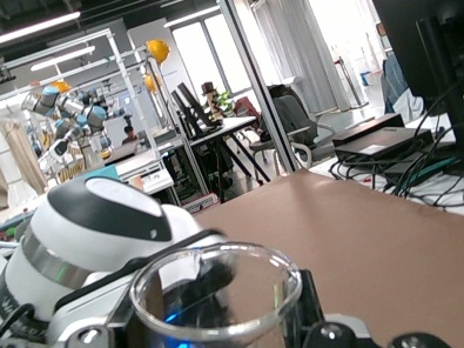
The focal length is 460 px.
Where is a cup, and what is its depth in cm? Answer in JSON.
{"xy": [216, 305], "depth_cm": 16.3}
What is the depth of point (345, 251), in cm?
77.7
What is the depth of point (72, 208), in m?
0.308
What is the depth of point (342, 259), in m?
0.754
